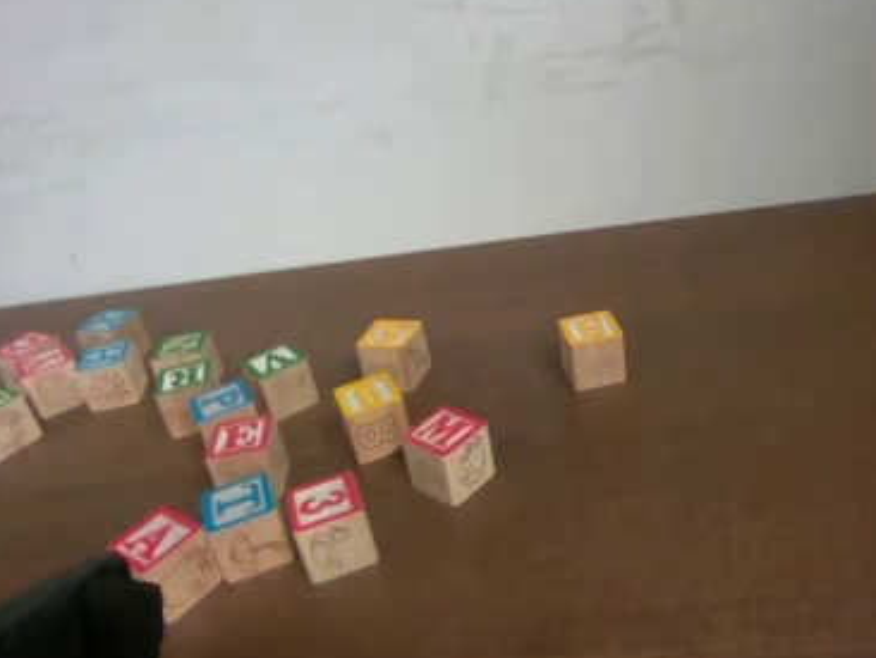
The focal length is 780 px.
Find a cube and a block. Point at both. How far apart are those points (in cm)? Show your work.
Cube: at (247, 534), depth ≈ 32.8 cm
Block: at (326, 515), depth ≈ 32.6 cm
Difference in the image plane ≈ 3.5 cm
Depth difference = 32.8 − 32.6 = 0.2 cm
Straight-line distance = √(difference in the image plane² + depth difference²) = √(3.5² + 0.2²) = 3.5 cm
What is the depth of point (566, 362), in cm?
44.0
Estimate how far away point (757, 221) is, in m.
0.608
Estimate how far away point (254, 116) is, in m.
0.574
